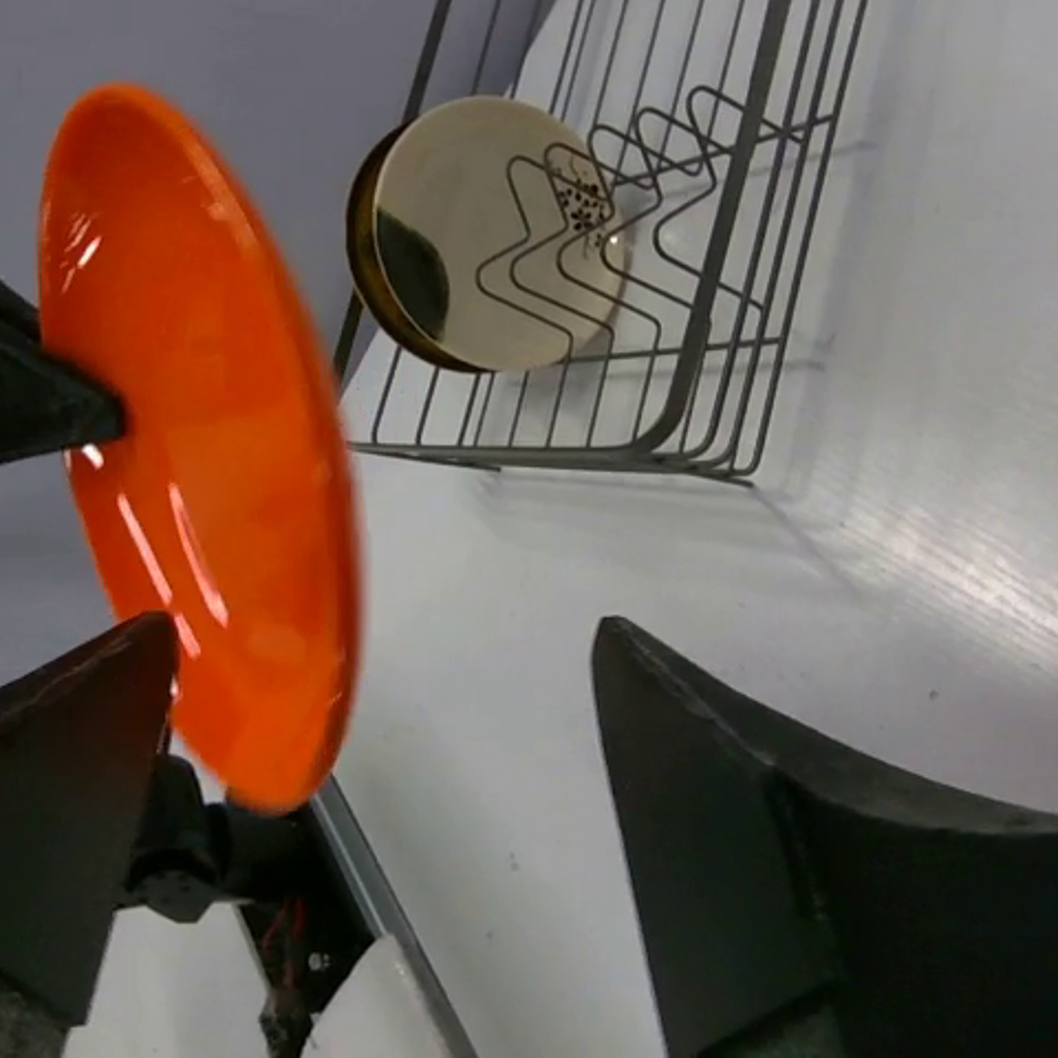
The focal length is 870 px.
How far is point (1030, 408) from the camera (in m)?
0.318
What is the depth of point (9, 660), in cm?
77.3
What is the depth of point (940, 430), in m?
0.342
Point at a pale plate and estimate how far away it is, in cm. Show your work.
Location: (488, 232)
Opposite edges: (501, 98), (501, 369)
Size in pixels = 369 - 98 = 271 px
Physical size ~ 14.9 cm
Depth = focal length * physical size / size in pixels = 870 * 14.9 / 271 = 47.8 cm
